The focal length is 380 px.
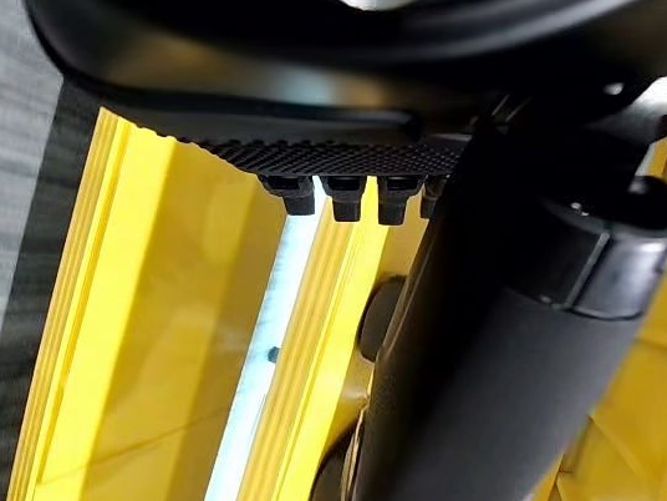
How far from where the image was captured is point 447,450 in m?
0.084

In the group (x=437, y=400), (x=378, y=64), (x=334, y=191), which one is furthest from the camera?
(x=334, y=191)

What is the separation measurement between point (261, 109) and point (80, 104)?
81.0cm

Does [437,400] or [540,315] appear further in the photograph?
[437,400]

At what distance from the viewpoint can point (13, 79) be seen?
0.626 meters

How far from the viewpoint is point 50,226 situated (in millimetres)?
740

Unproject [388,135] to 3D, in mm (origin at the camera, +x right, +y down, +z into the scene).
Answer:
(10, -21, 68)

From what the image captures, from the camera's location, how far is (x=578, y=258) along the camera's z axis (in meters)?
0.053

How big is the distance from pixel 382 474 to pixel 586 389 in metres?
0.057

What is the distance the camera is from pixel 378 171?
9.9cm

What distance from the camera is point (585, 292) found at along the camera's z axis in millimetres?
54

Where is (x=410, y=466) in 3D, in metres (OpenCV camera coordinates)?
(0.019, 0.053, 0.092)

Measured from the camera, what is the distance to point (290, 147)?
3.35 inches

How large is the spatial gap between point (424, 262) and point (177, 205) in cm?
70.0

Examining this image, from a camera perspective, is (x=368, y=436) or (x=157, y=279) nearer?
(x=368, y=436)

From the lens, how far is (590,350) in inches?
2.32

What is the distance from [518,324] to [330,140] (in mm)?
49

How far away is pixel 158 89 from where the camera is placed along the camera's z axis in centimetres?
6.4

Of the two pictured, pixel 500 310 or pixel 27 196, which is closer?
pixel 500 310

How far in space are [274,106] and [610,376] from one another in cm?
7.7

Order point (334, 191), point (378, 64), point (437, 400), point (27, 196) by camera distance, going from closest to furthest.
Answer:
1. point (378, 64)
2. point (437, 400)
3. point (334, 191)
4. point (27, 196)

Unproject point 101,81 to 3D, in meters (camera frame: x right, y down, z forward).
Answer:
(-0.037, -0.027, 0.065)

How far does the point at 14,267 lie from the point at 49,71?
1.094ft
